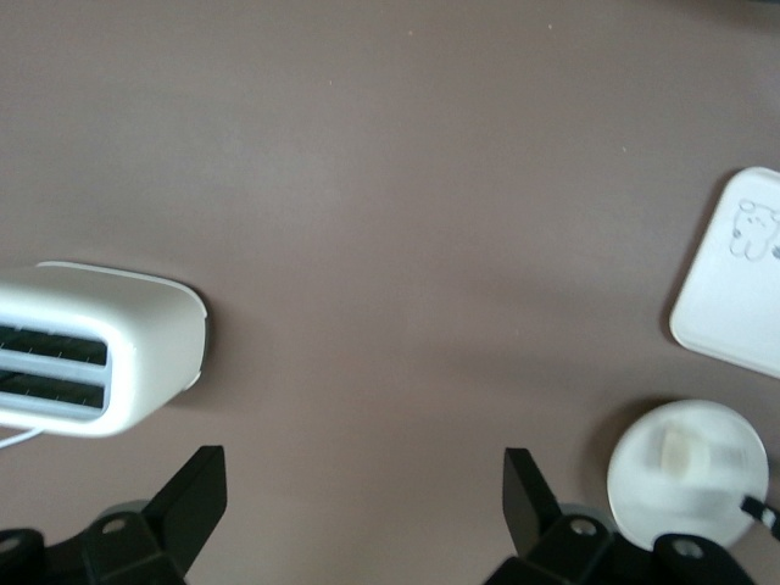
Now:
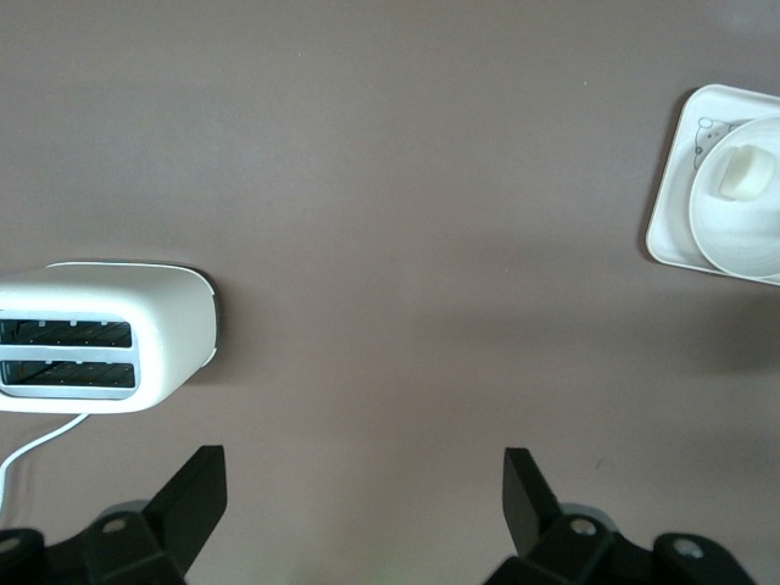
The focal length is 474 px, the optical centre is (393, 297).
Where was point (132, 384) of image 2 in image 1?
[100, 405]
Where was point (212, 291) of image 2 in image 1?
[205, 313]
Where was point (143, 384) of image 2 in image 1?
[112, 406]
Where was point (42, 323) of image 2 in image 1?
[17, 329]
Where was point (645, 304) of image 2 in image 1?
[661, 387]
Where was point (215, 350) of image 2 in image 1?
[199, 373]
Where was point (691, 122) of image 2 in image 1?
[732, 203]
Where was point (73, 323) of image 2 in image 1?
[50, 333]
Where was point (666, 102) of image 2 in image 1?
[707, 180]
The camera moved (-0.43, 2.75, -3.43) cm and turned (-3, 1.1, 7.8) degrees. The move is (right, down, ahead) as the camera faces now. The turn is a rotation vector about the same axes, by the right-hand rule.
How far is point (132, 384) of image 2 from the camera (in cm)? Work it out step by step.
Same point in image 1: (100, 405)
Lens distortion: small
Corrected for the turn = (100, 405) rotated by (3, -1.1, -7.8) degrees = (107, 420)
Disparity in y = 420 - 384 = 36 px
Pixels from centre = 420 - 297 = 123 px
Depth = (focal length · move down - pixels from centre · move ahead) / disparity = (474 · 2.75 - 123 · (-3.43)) / 36 = (1303.5 - (-421.89)) / 36 = 1725.39 / 36 = 47.9 cm
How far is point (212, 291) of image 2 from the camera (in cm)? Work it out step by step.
Same point in image 1: (205, 313)
Lens distortion: small
Corrected for the turn = (205, 313) rotated by (3, -1.1, -7.8) degrees = (197, 314)
Disparity in y = 314 - 291 = 23 px
Pixels from centre = 314 - 297 = 17 px
Depth = (focal length · move down - pixels from centre · move ahead) / disparity = (474 · 2.75 - 17 · (-3.43)) / 23 = (1303.5 - (-58.31)) / 23 = 1361.81 / 23 = 59.2 cm
